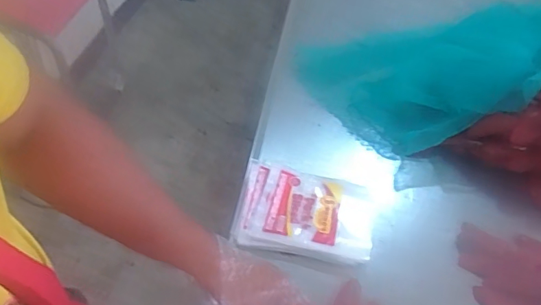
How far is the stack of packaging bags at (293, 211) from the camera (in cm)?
78.0
